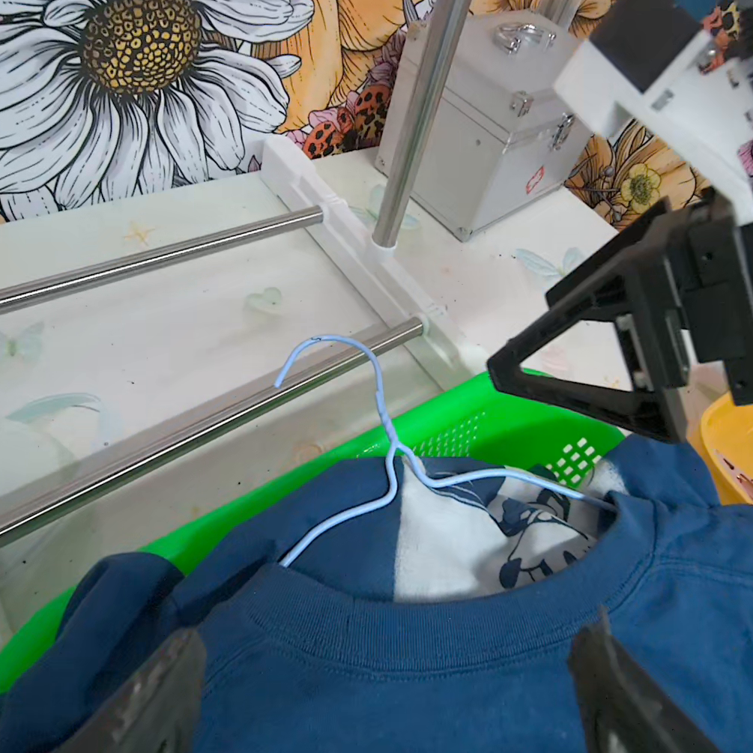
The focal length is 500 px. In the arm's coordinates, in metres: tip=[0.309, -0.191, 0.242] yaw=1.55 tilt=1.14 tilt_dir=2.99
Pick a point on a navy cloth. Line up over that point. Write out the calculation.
Navy cloth: pixel (387, 718)
Going straight down, the gripper lands at: (309, 722)
Gap right in the picture ≈ 0.028 m
Gap up in the picture ≈ 0.002 m
Picture right, in the arm's axes = (cos(yaw), sin(yaw)) = (cos(1.55), sin(1.55)) = (0.021, 1.000)
Picture up, in the arm's axes = (-sin(yaw), cos(yaw)) = (-1.000, 0.021)
Move = gap right × picture right + gap up × picture up = 0.028 × (0.021, 1.000) + 0.002 × (-1.000, 0.021) = (-0.001, 0.028) m
New position = tip + move = (0.309, -0.191) + (-0.001, 0.028) = (0.308, -0.163) m
Length of the move = √((-0.001)² + 0.028²) = 0.028 m
Already lined up (within 0.02 m)? 0.028 ≥ 0.02, so no
